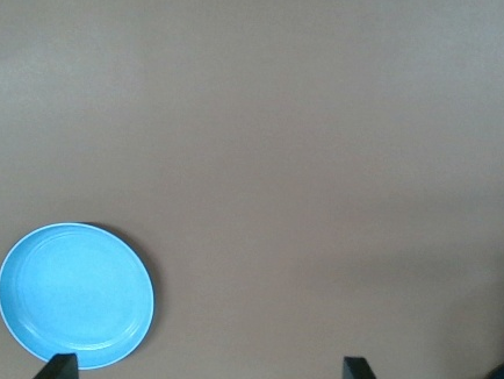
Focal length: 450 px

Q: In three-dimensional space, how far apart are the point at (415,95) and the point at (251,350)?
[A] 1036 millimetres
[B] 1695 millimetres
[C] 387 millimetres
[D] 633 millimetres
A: [C]
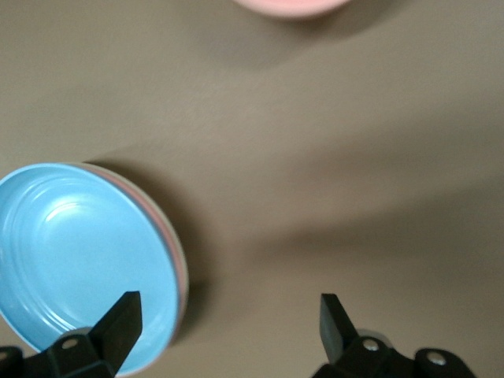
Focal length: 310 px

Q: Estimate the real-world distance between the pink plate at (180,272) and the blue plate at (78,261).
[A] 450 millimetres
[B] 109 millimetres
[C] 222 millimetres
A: [B]
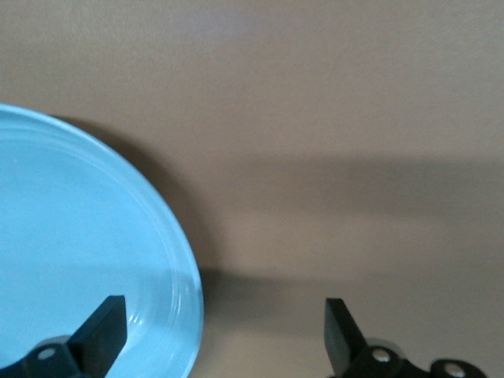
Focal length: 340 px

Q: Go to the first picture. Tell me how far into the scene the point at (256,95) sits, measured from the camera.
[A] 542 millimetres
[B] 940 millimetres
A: [A]
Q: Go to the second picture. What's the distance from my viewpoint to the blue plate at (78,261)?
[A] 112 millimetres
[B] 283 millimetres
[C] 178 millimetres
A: [B]
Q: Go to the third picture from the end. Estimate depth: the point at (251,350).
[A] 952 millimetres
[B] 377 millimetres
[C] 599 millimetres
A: [C]
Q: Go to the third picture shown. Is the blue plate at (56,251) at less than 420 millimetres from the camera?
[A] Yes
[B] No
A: [A]
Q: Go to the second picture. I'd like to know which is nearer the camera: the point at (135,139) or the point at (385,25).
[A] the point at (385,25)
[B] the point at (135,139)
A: [A]
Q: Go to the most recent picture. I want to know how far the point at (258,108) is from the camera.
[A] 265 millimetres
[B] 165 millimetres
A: [B]
